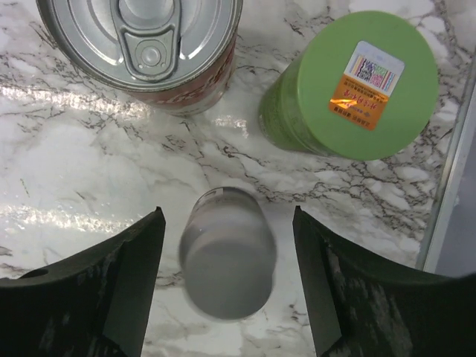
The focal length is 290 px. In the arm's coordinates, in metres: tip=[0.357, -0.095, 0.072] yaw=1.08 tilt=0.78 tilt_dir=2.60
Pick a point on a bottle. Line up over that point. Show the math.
Bottle: at (227, 249)
Spot straight below the gripper: (228, 218)
Gap right in the picture ≈ -0.001 m
Gap up in the picture ≈ -0.005 m
Picture right, in the arm's axes = (cos(yaw), sin(yaw)) = (cos(1.08), sin(1.08)) = (0.471, 0.882)
Picture up, in the arm's axes = (-sin(yaw), cos(yaw)) = (-0.882, 0.471)
Move = gap right × picture right + gap up × picture up = -0.001 × (0.471, 0.882) + (-0.005) × (-0.882, 0.471) = (0.004, -0.003) m
Goal = tip + move = (0.357, -0.095) + (0.004, -0.003) = (0.361, -0.098) m
Distance to move = √(0.004² + (-0.003)²) = 0.005 m
Lined up before moving (within 0.02 m)? 0.005 < 0.02, so yes
